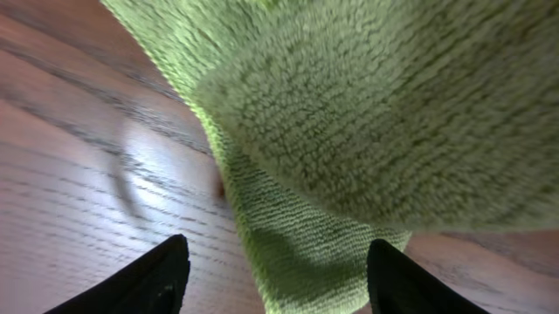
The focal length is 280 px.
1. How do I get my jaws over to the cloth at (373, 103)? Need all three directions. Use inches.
1.0 in right; 2.1 in up; 0.1 in forward
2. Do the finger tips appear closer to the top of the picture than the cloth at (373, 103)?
no
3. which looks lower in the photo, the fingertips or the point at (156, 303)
the point at (156, 303)
